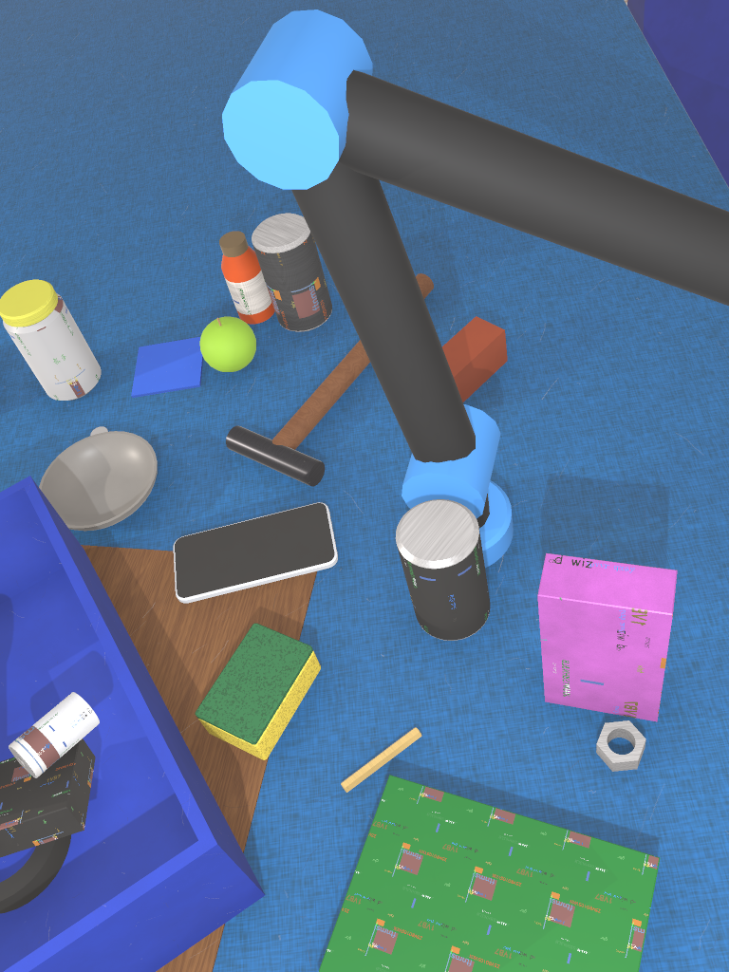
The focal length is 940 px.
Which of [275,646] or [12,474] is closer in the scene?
[275,646]

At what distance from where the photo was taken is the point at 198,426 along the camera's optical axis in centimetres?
102.8

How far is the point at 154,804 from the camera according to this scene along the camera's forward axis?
2.503ft

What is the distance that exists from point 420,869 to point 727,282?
17.66 inches

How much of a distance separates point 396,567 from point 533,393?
246 mm

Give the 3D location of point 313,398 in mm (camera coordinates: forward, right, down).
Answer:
(987, -53, -92)

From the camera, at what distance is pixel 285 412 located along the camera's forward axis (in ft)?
3.339

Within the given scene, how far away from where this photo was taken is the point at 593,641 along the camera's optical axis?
662mm

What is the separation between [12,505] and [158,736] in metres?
0.298

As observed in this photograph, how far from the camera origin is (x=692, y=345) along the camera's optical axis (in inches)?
38.27

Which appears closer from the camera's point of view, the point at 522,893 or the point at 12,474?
the point at 522,893

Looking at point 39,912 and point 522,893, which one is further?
point 39,912

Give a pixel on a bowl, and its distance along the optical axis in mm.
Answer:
[101,479], 1000 mm

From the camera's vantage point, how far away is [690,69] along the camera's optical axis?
168.8 centimetres

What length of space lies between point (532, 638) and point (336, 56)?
1.588 feet

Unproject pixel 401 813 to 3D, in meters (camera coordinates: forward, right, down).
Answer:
(0.696, 0.028, 0.242)

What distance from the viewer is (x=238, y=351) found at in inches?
40.71

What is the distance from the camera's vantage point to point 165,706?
2.666 feet

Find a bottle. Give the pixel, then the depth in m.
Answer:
(245,279), 1.066 m
